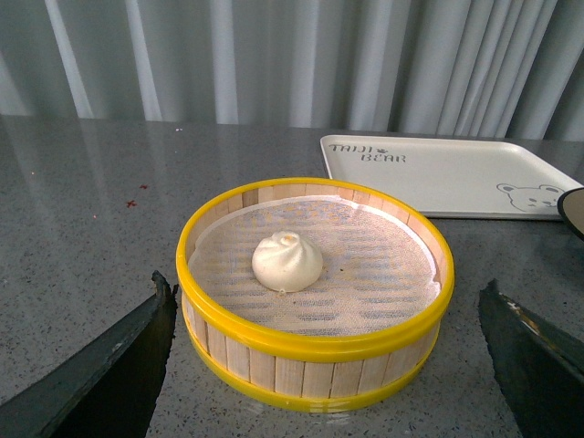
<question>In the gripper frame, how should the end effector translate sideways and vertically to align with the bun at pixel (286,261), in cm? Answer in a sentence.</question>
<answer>The sideways and vertical offset from the gripper's axis to the bun at pixel (286,261) is 1.3 centimetres to the left and 9.9 centimetres down.</answer>
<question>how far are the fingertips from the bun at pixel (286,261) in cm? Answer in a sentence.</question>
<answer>From the fingertips, the distance to the bun at pixel (286,261) comes to 18.5 centimetres.</answer>
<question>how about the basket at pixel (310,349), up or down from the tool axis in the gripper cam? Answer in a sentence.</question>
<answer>Per the wrist feed, pointing the jaws at the basket at pixel (310,349) needs a move down.</answer>
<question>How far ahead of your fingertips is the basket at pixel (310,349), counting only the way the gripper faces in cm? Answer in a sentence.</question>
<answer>The axial distance from the jaws to the basket at pixel (310,349) is 6.6 centimetres.</answer>
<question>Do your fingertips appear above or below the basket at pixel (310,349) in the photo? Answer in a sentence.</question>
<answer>In the photo, the fingertips are above the basket at pixel (310,349).</answer>
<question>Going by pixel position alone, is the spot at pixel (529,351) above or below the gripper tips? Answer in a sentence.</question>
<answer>In the image, the spot at pixel (529,351) is below the gripper tips.</answer>
